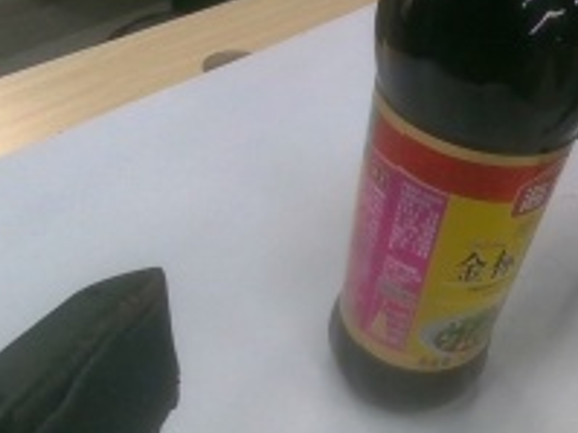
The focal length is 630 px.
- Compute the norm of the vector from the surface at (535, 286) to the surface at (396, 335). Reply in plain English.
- Approximately 128 millimeters.
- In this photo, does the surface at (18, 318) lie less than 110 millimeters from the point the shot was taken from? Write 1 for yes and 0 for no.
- 0
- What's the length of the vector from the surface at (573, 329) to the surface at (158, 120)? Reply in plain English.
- Around 260 millimeters, point to point.
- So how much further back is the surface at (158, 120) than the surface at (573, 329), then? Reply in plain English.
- Something like 103 millimeters.
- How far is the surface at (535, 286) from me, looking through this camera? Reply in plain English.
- About 305 millimeters.
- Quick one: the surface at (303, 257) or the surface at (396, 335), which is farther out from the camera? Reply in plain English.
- The surface at (303, 257) is more distant.
